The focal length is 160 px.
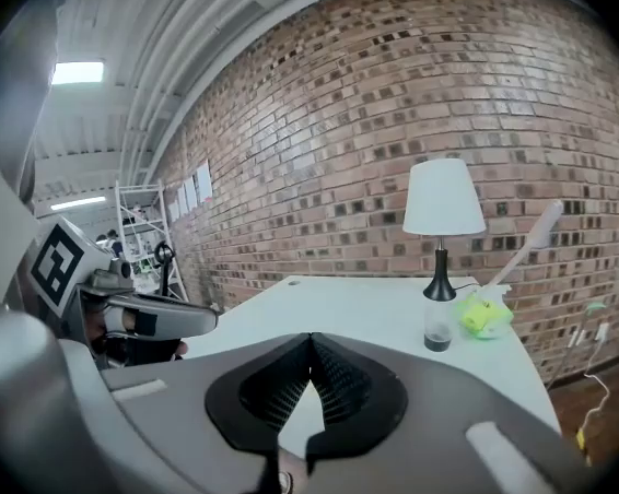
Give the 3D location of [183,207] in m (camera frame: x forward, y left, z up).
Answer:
(1.456, 1.322, 0.423)

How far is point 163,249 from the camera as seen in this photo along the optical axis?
1.04 meters

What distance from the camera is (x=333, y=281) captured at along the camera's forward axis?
67.4 centimetres

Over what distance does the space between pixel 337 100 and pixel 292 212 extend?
0.54 metres

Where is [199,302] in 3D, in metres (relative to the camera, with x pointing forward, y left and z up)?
(1.746, 1.354, -0.675)

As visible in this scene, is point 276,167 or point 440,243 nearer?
point 440,243

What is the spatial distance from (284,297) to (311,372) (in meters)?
0.52

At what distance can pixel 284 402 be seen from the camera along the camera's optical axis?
0.221ft

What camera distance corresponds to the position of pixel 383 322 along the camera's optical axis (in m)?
0.35

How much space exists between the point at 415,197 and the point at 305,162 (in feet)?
1.64

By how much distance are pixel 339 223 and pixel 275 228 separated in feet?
1.17

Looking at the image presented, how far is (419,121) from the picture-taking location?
0.43m

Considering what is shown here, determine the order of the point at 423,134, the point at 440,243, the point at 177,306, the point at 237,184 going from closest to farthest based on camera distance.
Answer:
the point at 177,306 → the point at 440,243 → the point at 423,134 → the point at 237,184

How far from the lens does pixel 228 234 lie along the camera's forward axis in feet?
3.58

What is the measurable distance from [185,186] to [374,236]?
174.3cm

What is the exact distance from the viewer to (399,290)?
490 millimetres

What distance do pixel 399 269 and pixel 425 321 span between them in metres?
0.29

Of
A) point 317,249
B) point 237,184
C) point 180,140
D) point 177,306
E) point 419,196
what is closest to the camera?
point 177,306

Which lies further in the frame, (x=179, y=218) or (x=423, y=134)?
(x=179, y=218)

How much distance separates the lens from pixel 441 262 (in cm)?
37.8

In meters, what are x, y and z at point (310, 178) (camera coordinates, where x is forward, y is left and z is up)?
(0.692, -0.002, 0.301)

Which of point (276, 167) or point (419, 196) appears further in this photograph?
point (276, 167)

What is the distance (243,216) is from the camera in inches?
38.12
